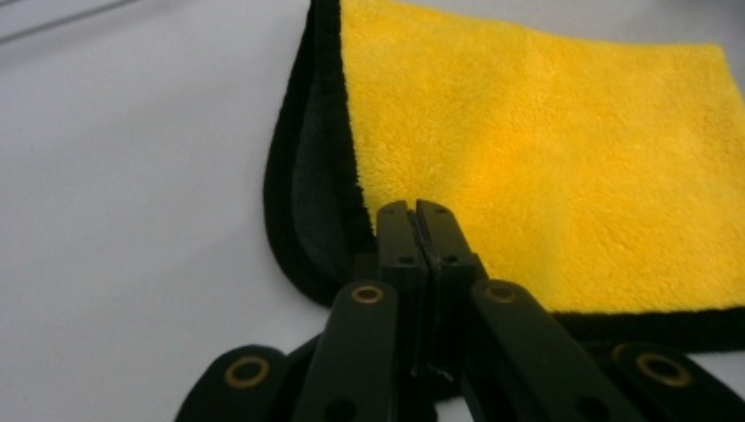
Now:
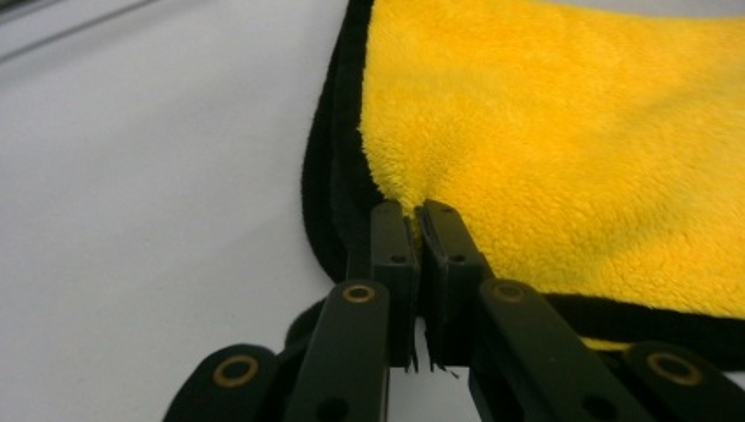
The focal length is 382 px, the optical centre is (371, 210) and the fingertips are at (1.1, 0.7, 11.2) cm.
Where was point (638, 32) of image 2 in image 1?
[569, 49]
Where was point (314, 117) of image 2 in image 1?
[275, 129]
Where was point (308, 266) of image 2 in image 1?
[271, 274]
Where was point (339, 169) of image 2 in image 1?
[302, 178]
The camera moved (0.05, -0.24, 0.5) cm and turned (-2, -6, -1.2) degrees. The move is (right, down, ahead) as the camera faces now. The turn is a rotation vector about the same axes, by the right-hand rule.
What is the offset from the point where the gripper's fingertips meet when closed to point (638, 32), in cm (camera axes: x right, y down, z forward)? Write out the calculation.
Same point in image 1: (569, 49)
Lens distortion: small
With the camera's turn undone = (569, 49) rotated by (2, 6, 1.2) degrees = (631, 27)
Parallax in x = 631 - 638 = -7 px, too small to triangulate
Estimated depth: about 16.7 cm
Right of the camera: about 11.8 cm
Down from the camera: about -7.9 cm
From the fingertips = (right, down, depth) - fingertips = (11.8, -7.9, 16.7) - (1.1, 0.7, 11.2) = (10.7, -8.6, 5.5) cm
Between the fingers? no
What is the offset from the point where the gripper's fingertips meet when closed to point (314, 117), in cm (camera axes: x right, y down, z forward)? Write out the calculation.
Same point in image 1: (275, 129)
Lens distortion: small
With the camera's turn undone = (275, 129) rotated by (2, 6, 1.2) degrees = (318, 115)
Parallax in x = 318 - 314 = 4 px, too small to triangulate
Estimated depth: about 15.1 cm
Right of the camera = (x - centre x) * depth / focal length = (314 - 371) * 15.1 / 382 = -2.3 cm
Down from the camera = (y - centre y) * depth / focal length = (117 - 210) * 15.1 / 382 = -3.7 cm
From the fingertips = (right, down, depth) - fingertips = (-2.3, -3.7, 15.1) - (1.1, 0.7, 11.2) = (-3.4, -4.4, 3.9) cm
Between the fingers? no
